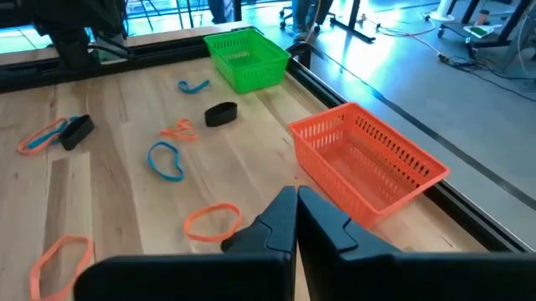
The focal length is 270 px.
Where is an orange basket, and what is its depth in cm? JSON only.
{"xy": [365, 164], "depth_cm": 36.5}
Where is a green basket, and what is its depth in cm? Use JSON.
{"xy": [243, 58], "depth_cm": 58.1}
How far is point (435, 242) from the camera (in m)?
0.287
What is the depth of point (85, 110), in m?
0.435
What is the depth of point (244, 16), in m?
3.288
